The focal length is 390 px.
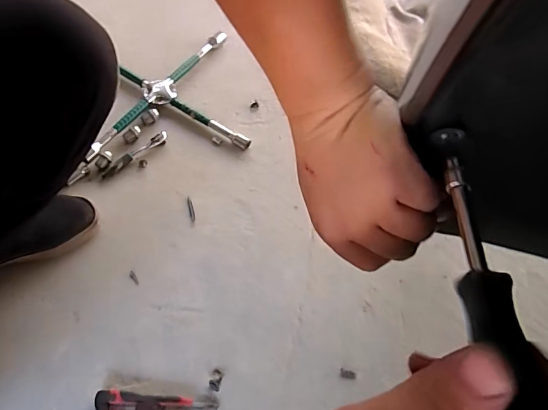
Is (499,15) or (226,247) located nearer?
(499,15)

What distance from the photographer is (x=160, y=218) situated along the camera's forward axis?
2.259ft

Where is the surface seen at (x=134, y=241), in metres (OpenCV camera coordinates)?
(-0.243, 0.064, 0.659)

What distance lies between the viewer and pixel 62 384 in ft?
1.721

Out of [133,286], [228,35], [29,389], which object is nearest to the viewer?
[29,389]

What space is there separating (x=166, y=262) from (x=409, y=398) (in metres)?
0.544

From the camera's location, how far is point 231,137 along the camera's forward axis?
2.592ft

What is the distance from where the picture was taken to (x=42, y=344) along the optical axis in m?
0.549

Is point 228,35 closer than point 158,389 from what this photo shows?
No

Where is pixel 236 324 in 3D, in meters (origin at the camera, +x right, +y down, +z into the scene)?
(-0.063, 0.191, 0.626)

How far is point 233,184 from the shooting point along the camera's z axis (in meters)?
0.746

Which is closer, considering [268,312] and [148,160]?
[268,312]

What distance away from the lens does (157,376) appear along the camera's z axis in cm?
57.0

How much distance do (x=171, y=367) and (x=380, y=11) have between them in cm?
97.3

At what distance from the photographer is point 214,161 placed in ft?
2.532

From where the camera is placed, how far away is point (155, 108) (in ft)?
2.584

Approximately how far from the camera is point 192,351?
598 mm

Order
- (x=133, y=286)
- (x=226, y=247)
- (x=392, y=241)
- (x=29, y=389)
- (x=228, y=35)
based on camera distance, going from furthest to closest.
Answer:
1. (x=228, y=35)
2. (x=226, y=247)
3. (x=133, y=286)
4. (x=29, y=389)
5. (x=392, y=241)

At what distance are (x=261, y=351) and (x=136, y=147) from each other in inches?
17.62

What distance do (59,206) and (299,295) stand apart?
423mm

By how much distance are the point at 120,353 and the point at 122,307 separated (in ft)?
0.231

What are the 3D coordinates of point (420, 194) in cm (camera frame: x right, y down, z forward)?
(8.6, -0.6, 25.0)

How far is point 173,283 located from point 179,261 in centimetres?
3.9
